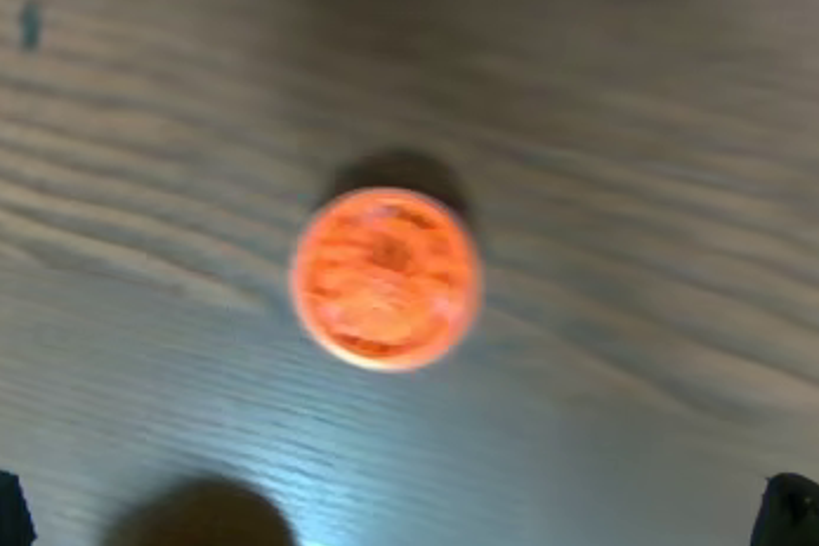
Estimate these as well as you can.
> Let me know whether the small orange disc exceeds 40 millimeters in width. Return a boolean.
true
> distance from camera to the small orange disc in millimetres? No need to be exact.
~218 millimeters
